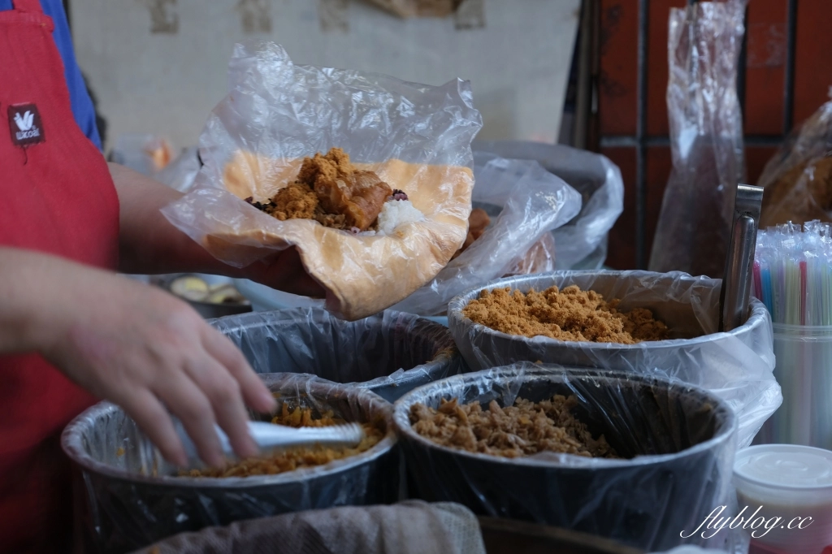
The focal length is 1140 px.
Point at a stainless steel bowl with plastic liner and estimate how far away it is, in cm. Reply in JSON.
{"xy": [669, 357], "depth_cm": 81.5}
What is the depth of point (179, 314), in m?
0.64
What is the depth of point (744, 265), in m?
0.87
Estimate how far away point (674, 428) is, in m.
0.77
